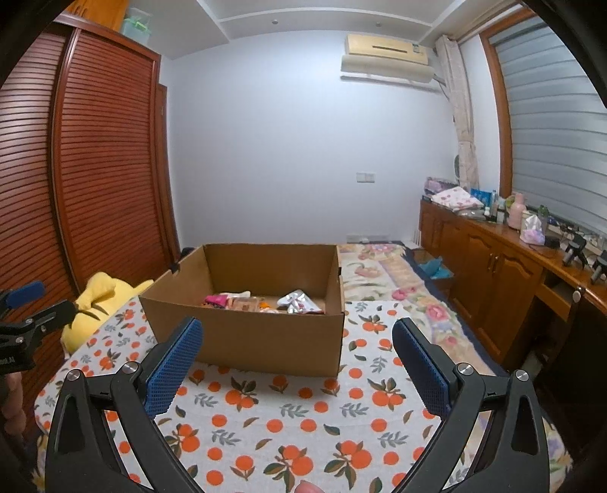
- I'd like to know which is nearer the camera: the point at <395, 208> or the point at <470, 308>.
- The point at <470, 308> is closer.
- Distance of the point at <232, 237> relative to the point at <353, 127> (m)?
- Approximately 1.58 metres.
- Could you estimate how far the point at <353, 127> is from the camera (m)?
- It's roughly 1.87 metres from the lens.
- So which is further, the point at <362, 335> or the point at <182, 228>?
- The point at <182, 228> is farther.
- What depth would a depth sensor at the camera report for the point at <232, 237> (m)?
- It's about 2.30 metres away.
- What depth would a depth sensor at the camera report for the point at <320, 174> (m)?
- 2.05 metres or so.
